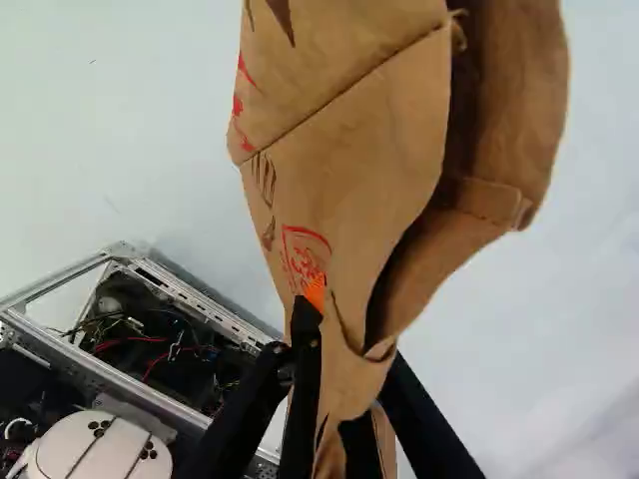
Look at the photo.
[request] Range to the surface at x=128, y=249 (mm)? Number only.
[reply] 551
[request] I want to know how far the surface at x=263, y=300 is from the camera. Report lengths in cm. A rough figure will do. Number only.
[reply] 67
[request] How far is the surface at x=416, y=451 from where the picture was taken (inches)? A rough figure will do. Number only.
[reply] 4
